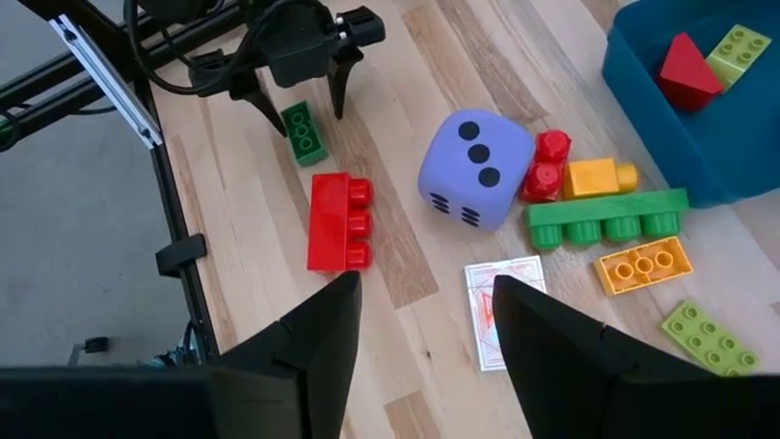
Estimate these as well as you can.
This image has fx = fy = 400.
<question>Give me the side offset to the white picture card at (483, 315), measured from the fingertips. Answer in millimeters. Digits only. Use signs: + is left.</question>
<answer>-70</answer>
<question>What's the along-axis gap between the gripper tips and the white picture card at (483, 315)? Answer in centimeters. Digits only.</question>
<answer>20</answer>
